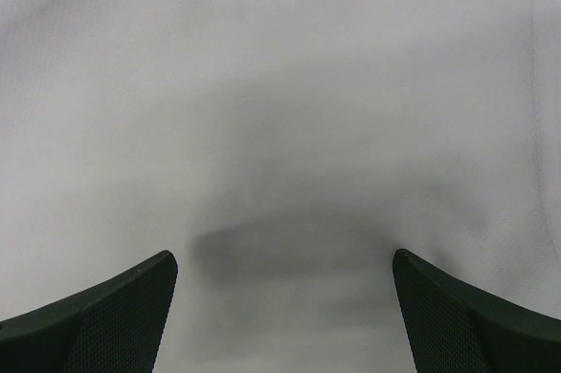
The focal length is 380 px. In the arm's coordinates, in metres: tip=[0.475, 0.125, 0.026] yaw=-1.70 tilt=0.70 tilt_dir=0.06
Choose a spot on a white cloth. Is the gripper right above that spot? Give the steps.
White cloth: pixel (289, 130)
Spot straight below the gripper: (286, 252)
Offset right in the picture ≈ 0.003 m
Offset up in the picture ≈ 0.050 m
Picture right, in the arm's axes = (cos(yaw), sin(yaw)) = (cos(-1.70), sin(-1.70)) = (-0.129, -0.992)
Picture up, in the arm's axes = (-sin(yaw), cos(yaw)) = (0.992, -0.129)
Move = offset right · picture right + offset up · picture up = 0.003 · (-0.129, -0.992) + 0.050 · (0.992, -0.129) = (0.049, -0.009) m
Goal = tip + move = (0.475, 0.125) + (0.049, -0.009) = (0.524, 0.116) m
Distance to move = √(0.049² + (-0.009)²) = 0.050 m
Lined up (within 0.02 m)? 0.050 ≥ 0.02, so no
